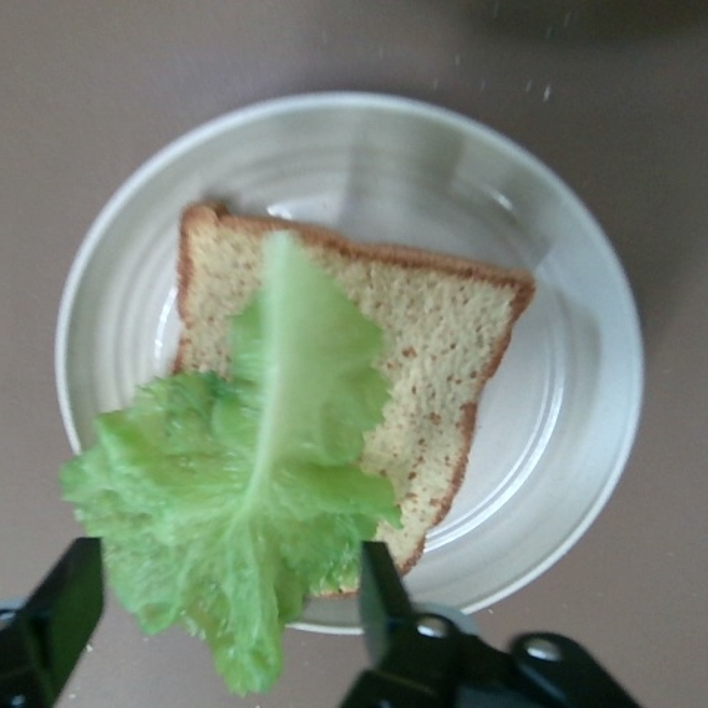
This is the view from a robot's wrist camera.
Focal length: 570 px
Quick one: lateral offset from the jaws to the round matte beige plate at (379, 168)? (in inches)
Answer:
The side offset from the fingertips to the round matte beige plate at (379, 168) works out to 1.8in right.
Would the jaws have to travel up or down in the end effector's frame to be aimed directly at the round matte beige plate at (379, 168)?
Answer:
To aim directly at the round matte beige plate at (379, 168), the end effector must shift, in its own frame, up.
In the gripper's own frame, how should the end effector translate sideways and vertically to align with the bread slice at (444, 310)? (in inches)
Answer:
In the gripper's own frame, pointing the fingers straight at the bread slice at (444, 310) calls for a shift of 2.6in right and 2.8in up.
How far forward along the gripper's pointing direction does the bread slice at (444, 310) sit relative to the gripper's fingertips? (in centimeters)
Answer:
The forward distance from the fingertips along the tool axis to the bread slice at (444, 310) is 3.0cm.
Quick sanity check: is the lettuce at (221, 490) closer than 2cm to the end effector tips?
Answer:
no
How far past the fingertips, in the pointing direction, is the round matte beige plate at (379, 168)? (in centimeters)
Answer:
Along the gripper's pointing direction, the round matte beige plate at (379, 168) lies ahead of the fingertips by 3.3cm.
